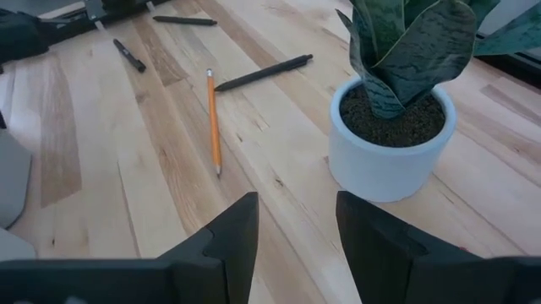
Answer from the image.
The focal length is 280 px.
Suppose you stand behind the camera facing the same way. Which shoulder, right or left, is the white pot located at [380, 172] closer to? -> right
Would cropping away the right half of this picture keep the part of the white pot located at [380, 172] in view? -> no
